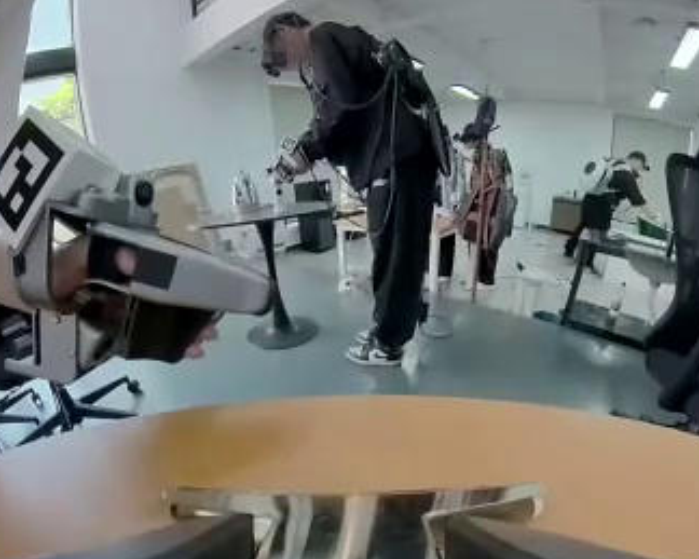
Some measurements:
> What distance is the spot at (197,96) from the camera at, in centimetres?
304.8 centimetres
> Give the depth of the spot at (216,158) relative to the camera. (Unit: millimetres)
3309 millimetres
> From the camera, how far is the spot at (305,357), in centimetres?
187.7 centimetres
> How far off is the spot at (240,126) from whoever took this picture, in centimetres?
342.2 centimetres
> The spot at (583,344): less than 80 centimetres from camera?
no
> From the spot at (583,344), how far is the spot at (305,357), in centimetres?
176.8 centimetres
